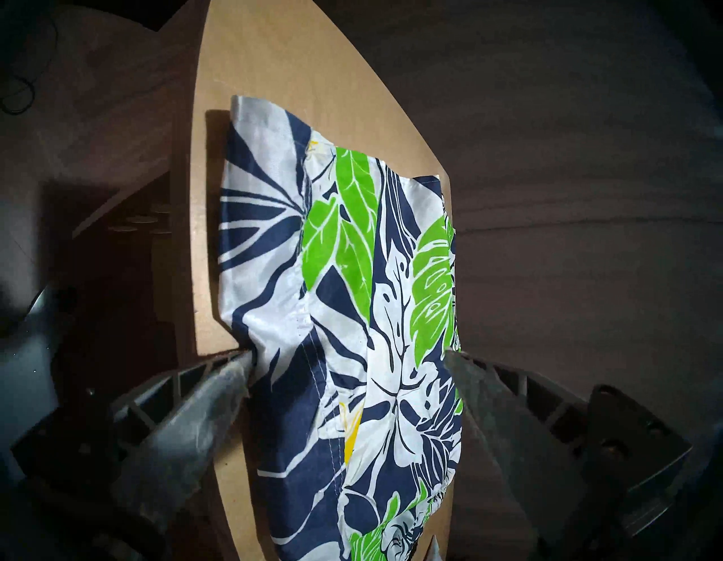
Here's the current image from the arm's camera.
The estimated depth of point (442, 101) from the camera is one hundred six centimetres.
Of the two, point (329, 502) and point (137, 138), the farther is point (137, 138).
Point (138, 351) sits sixty-seven centimetres from the camera.
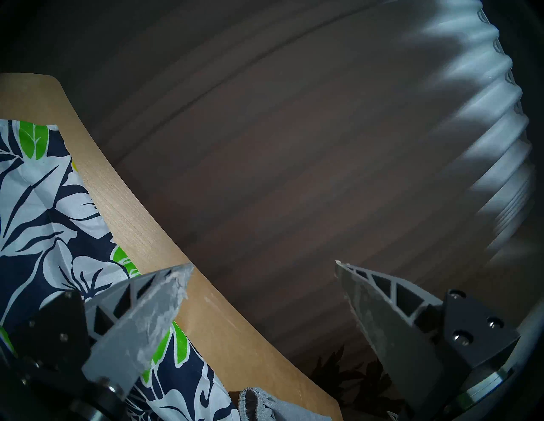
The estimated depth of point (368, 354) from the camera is one hundred fifteen centimetres.
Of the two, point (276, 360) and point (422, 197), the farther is point (422, 197).
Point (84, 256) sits eighteen centimetres from the camera.
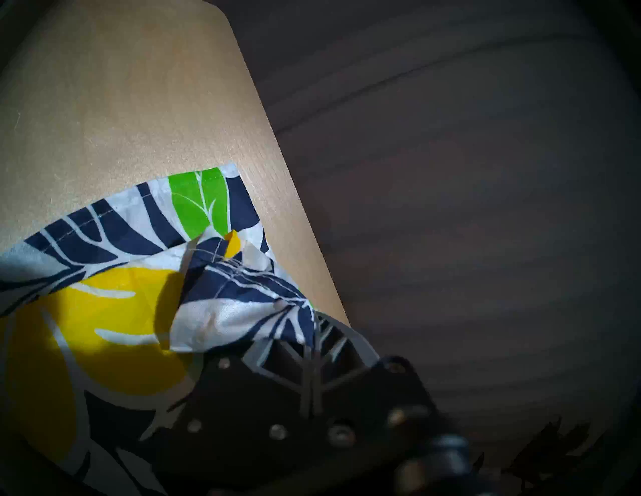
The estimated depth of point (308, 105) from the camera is seventy-one centimetres.
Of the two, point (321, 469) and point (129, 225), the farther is point (129, 225).
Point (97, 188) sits eleven centimetres from the camera.
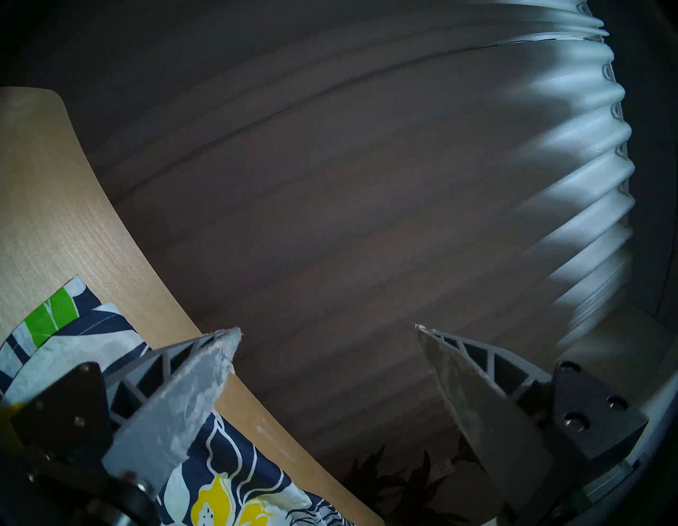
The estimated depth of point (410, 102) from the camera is seventy-five centimetres.
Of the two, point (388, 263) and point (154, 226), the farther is point (388, 263).
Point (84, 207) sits twenty centimetres from the camera.
